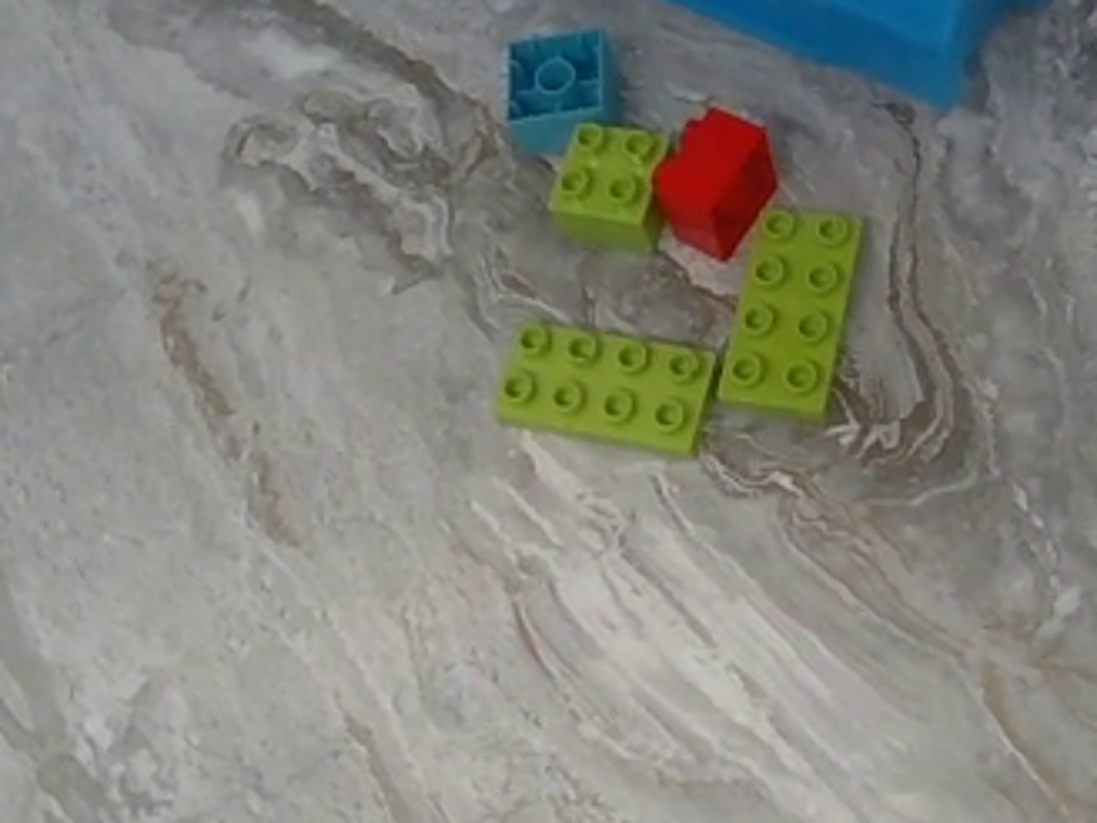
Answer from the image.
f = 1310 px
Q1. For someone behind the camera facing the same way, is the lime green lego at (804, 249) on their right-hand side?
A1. yes

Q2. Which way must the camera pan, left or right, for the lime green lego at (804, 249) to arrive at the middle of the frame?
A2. right

